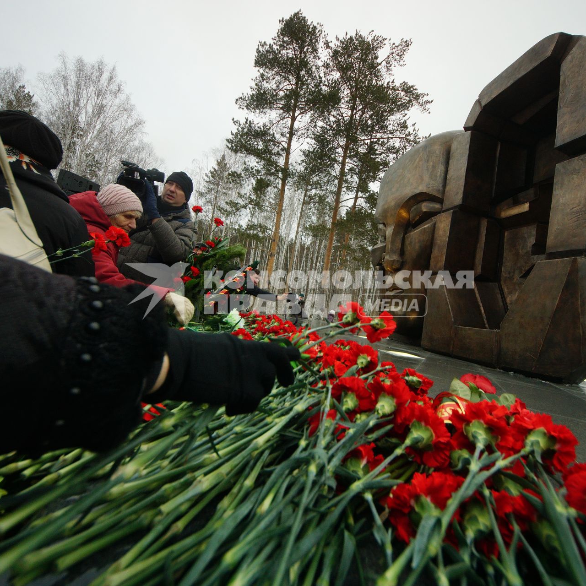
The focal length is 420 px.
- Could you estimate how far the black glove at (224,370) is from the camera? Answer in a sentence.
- I'd estimate 669 millimeters.
